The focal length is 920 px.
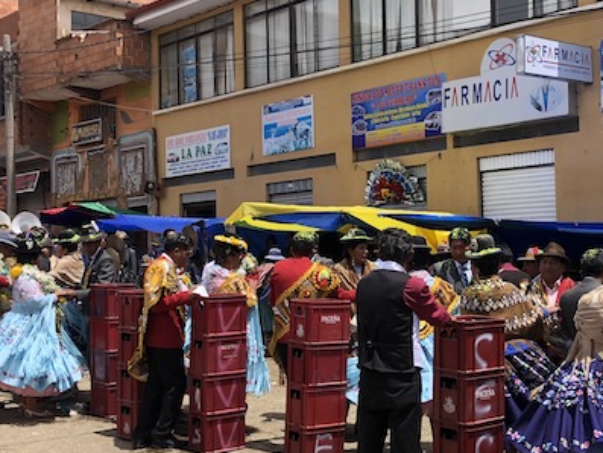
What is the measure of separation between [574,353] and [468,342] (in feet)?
2.50

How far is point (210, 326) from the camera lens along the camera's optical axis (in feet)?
26.0

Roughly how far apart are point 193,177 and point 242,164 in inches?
89.1

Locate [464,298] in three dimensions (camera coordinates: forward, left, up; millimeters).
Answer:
(7351, -1311, -581)

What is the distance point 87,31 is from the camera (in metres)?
26.9

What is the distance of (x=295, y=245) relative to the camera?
27.5 feet

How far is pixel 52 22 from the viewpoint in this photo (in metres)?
27.6

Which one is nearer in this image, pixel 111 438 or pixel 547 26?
pixel 111 438

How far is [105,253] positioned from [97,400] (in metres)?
2.22

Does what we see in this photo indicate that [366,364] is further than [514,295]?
No

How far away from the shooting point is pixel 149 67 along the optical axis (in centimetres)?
2636

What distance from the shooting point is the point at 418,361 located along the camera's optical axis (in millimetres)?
7591

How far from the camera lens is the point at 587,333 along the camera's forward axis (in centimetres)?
583

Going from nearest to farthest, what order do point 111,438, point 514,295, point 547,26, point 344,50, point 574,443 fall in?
point 574,443 → point 514,295 → point 111,438 → point 547,26 → point 344,50

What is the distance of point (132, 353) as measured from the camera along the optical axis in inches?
337

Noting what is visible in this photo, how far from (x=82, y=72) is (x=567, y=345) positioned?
21356 millimetres

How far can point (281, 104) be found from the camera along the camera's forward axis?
21.8 meters

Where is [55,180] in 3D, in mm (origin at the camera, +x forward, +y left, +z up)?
(29952, 7827, 1482)

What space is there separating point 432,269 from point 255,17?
39.4 ft

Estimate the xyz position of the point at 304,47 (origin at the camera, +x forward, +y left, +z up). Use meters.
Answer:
(21.51, -0.08, 4.16)

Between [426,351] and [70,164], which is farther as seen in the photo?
[70,164]

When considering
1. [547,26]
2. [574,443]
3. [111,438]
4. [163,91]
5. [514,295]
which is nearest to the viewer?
[574,443]

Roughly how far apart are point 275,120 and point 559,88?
8378mm
